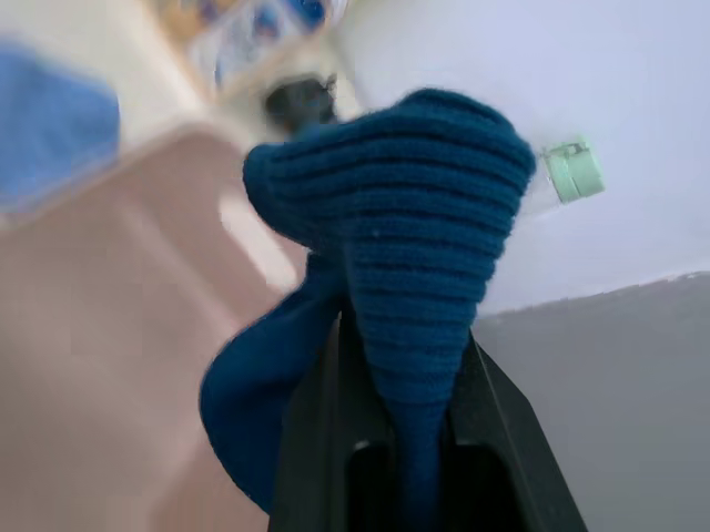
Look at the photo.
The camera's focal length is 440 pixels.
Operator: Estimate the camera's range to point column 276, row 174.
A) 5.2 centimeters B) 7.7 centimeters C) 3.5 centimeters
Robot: B
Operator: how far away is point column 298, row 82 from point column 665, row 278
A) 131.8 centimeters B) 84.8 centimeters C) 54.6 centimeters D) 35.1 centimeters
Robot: C
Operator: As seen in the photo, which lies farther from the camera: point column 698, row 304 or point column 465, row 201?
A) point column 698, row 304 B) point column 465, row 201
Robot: A
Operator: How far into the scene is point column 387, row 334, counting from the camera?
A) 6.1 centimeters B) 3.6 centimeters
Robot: A
